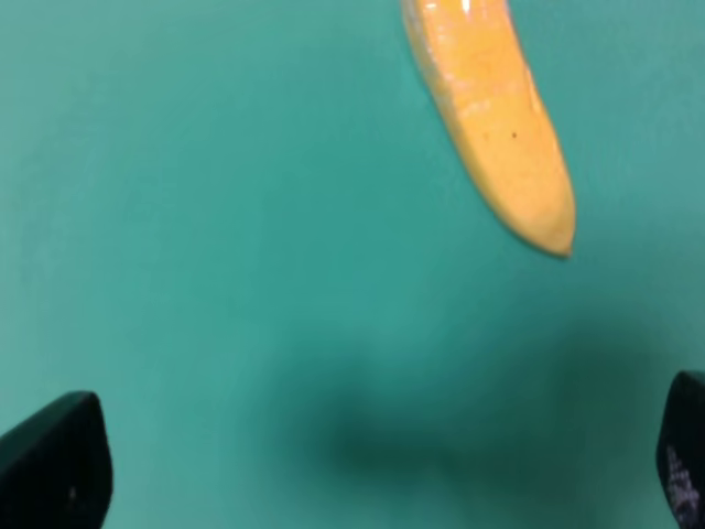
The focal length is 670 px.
Measure how far the point at <175, 239> and the point at <239, 279> are from each other. [centimeters] Format: JSON
Answer: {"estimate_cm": 3.0}
Estimate the distance between the camera and the point at <320, 412>. [centimeters] Format: JSON
Answer: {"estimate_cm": 28.7}
camera to the point at <396, 393> distance pls
[centimeters] Format: JSON
Answer: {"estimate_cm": 28.9}
the depth at the point at <239, 279>? [centimeters] Format: JSON
Answer: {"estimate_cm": 27.5}
Quick one: depth of the point at <693, 316>? [centimeters] Format: JSON
Answer: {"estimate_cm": 29.2}
How far is the point at <514, 165> from where the picture was taken? [centimeters] Format: JSON
Answer: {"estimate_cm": 23.9}
